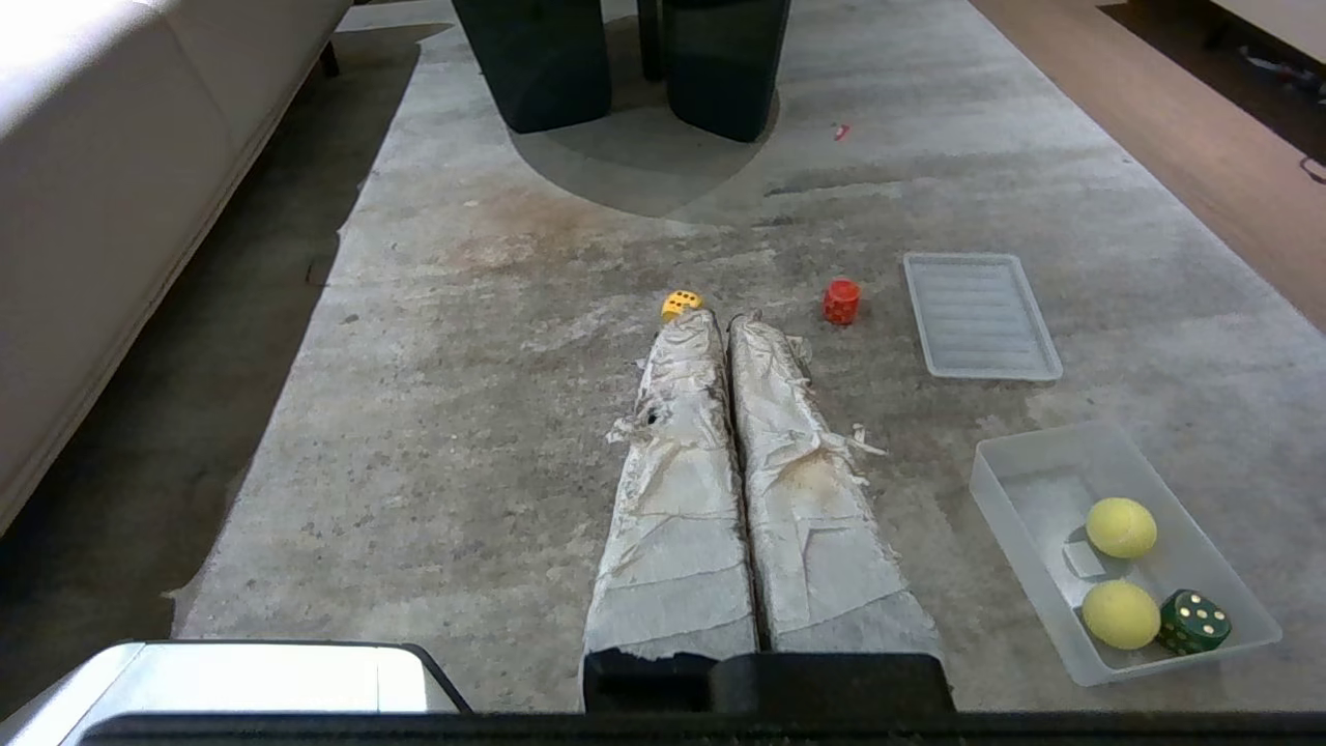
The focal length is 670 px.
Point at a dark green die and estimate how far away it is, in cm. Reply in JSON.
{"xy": [1194, 621], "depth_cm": 64.4}
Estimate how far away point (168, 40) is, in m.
0.978
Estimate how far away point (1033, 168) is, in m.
1.269
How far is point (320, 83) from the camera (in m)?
1.711
